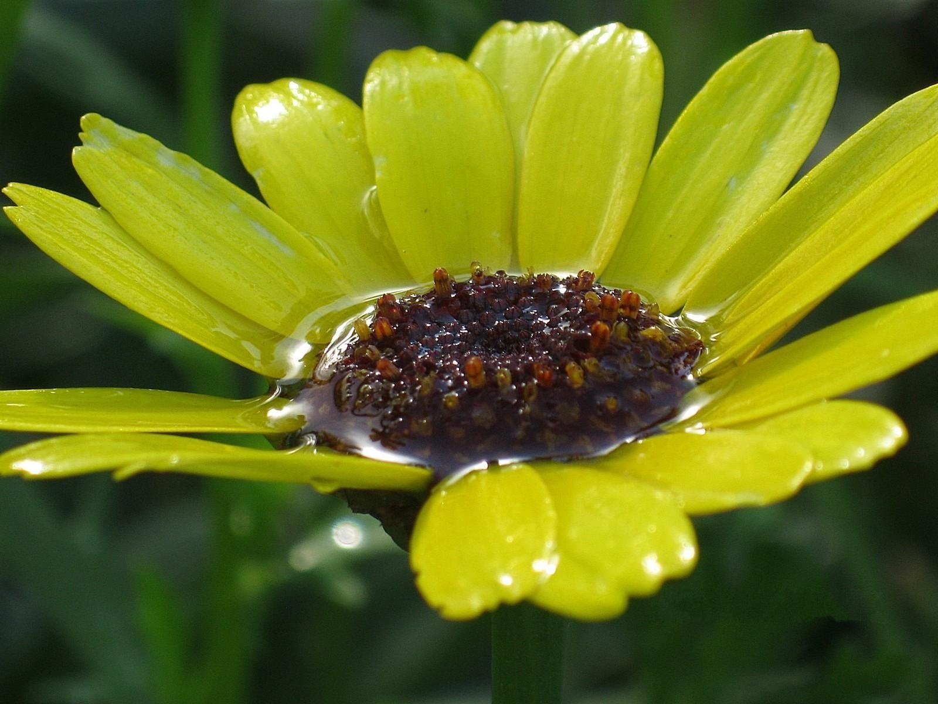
length of the dark brown flower disc near (501, 372) (centimetres):
2
